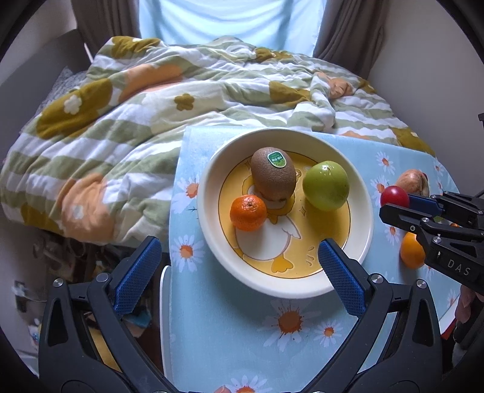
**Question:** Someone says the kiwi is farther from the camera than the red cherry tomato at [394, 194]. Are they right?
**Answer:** yes

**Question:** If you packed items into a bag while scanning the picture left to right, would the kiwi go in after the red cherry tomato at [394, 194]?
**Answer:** no

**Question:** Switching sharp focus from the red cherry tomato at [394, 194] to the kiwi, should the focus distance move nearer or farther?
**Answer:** farther

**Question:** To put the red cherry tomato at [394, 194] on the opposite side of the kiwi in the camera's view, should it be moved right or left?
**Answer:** left

